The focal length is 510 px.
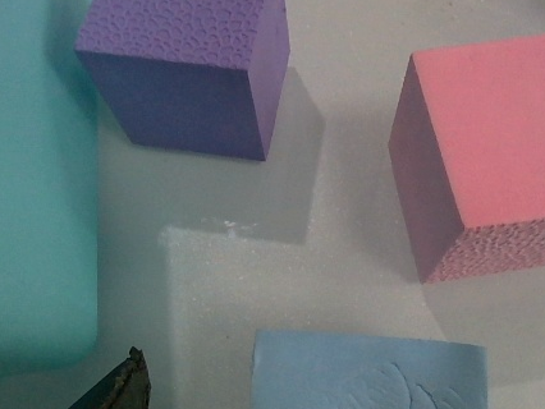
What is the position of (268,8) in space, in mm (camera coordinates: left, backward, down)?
(1, -184, -68)

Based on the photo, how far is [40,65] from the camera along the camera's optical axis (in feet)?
0.555

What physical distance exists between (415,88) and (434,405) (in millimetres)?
99

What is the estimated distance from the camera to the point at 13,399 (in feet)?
0.630

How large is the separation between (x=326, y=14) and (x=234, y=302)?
15.0 centimetres

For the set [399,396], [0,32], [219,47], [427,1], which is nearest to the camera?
[399,396]

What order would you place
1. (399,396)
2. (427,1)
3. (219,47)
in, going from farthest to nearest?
(427,1)
(219,47)
(399,396)

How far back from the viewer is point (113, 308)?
204 millimetres

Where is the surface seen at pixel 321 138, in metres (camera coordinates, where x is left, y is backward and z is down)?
(-0.022, -0.230, -0.029)

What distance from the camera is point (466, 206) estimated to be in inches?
5.60

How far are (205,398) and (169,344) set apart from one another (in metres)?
0.025

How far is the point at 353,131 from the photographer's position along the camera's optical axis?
230 millimetres

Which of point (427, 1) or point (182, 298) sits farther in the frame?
point (427, 1)

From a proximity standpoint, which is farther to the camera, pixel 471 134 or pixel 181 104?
pixel 181 104

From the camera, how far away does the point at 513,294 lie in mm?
194

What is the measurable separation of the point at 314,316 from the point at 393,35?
143 mm

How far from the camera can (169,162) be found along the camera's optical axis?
0.230m

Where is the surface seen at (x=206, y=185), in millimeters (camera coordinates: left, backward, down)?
(28, -224, -8)

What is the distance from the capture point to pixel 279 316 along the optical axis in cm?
19.9

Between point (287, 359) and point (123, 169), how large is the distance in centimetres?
13.6

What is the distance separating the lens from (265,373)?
0.126 meters

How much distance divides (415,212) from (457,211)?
4.5 centimetres

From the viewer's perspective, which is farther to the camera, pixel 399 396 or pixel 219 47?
pixel 219 47
